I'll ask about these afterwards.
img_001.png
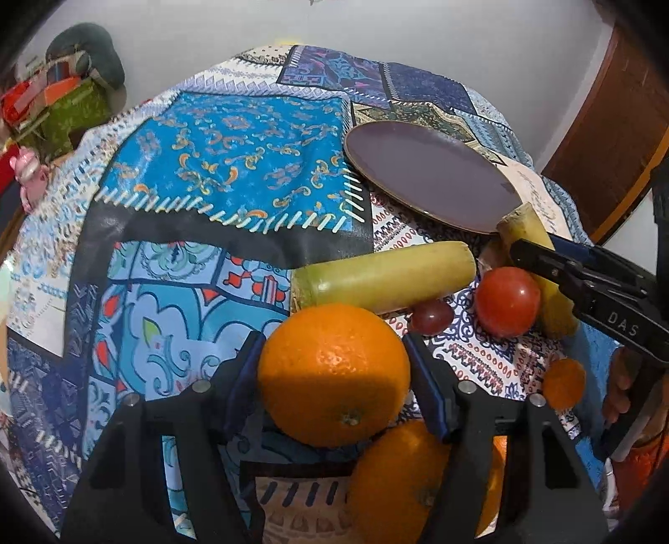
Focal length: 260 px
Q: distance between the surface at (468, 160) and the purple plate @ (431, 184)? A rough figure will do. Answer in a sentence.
The surface at (468, 160) and the purple plate @ (431, 184) sit about 10 cm from each other.

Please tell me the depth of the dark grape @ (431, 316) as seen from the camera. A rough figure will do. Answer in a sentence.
Along the camera's viewing axis, the dark grape @ (431, 316) is 14 cm out.

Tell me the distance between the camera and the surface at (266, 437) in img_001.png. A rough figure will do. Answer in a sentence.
The surface at (266, 437) in img_001.png has a depth from the camera of 9 cm.

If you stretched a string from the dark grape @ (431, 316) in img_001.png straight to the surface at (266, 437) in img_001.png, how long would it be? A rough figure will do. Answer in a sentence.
The dark grape @ (431, 316) in img_001.png and the surface at (266, 437) in img_001.png sit about 11 cm from each other.

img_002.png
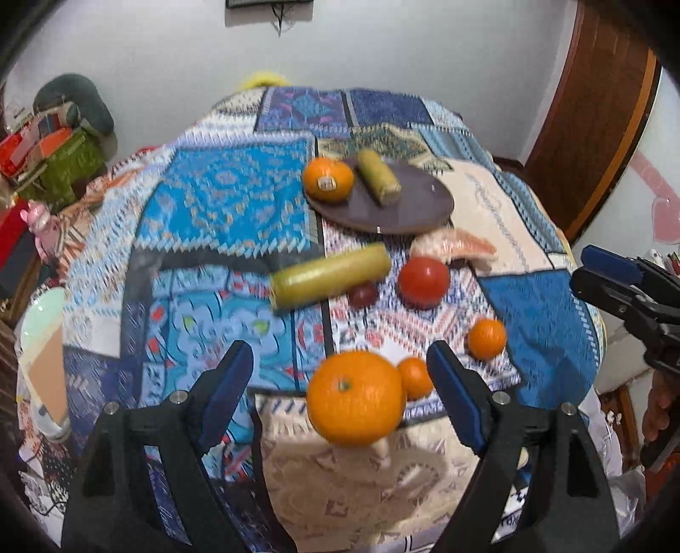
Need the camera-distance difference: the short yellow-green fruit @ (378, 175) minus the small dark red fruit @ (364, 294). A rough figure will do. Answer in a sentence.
Along the optical axis, the short yellow-green fruit @ (378, 175) is offset behind the small dark red fruit @ (364, 294) by 8 cm.

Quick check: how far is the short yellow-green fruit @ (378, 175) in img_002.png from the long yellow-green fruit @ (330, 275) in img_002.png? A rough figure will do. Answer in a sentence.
The Euclidean distance from the short yellow-green fruit @ (378, 175) in img_002.png to the long yellow-green fruit @ (330, 275) in img_002.png measures 16 cm.

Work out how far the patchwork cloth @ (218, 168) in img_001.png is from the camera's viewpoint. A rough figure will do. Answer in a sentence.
The patchwork cloth @ (218, 168) in img_001.png is at a depth of 18 cm.

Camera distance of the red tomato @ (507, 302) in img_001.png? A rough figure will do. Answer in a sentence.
The red tomato @ (507, 302) in img_001.png lies at roughly 13 cm from the camera.

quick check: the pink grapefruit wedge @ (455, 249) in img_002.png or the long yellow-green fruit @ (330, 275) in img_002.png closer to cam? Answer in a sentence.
Measured from the camera, the closer of the pink grapefruit wedge @ (455, 249) in img_002.png and the long yellow-green fruit @ (330, 275) in img_002.png is the long yellow-green fruit.

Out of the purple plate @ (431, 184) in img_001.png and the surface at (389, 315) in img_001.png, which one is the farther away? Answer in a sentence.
Of the pair the purple plate @ (431, 184) in img_001.png and the surface at (389, 315) in img_001.png, the one farther out is the purple plate @ (431, 184) in img_001.png.

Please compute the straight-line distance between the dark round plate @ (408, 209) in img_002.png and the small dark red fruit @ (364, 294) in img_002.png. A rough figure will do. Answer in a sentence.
In the real scene, the dark round plate @ (408, 209) in img_002.png and the small dark red fruit @ (364, 294) in img_002.png are separated by 15 cm, point to point.

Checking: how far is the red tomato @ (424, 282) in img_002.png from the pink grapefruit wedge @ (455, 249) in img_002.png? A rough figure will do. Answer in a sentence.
The direct distance between the red tomato @ (424, 282) in img_002.png and the pink grapefruit wedge @ (455, 249) in img_002.png works out to 7 cm.

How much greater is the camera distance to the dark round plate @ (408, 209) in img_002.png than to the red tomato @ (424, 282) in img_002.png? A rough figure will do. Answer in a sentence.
The dark round plate @ (408, 209) in img_002.png is farther from the camera than the red tomato @ (424, 282) in img_002.png by 10 cm.

